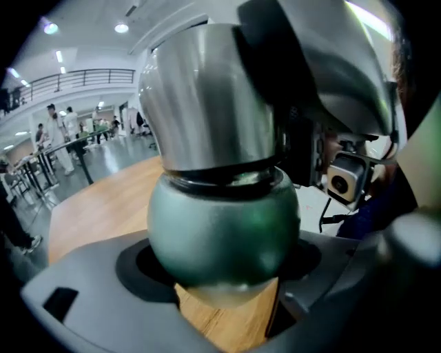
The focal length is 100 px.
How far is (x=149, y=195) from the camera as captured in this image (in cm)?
28.6
